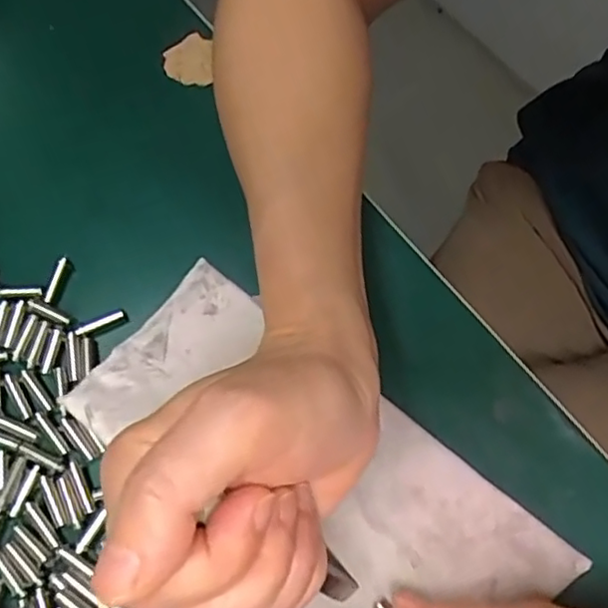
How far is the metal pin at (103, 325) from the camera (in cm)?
27.2
